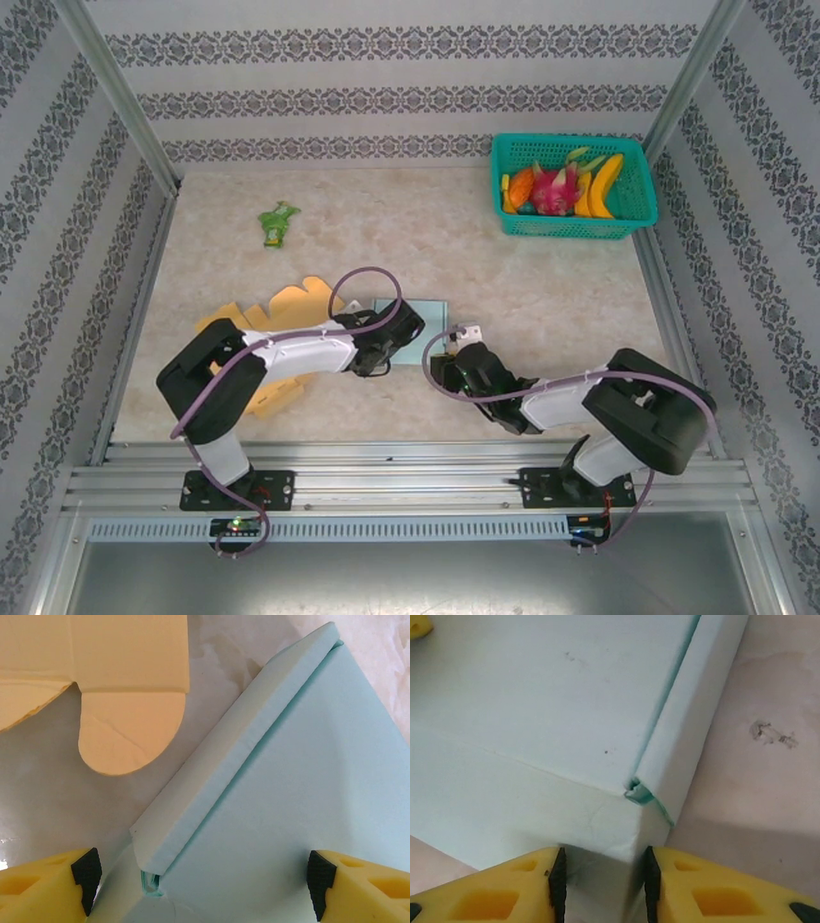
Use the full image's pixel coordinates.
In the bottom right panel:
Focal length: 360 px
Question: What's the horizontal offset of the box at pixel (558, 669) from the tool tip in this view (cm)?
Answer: About 1.3 cm to the left.

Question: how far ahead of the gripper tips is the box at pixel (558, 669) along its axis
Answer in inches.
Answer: Approx. 1.1 in.

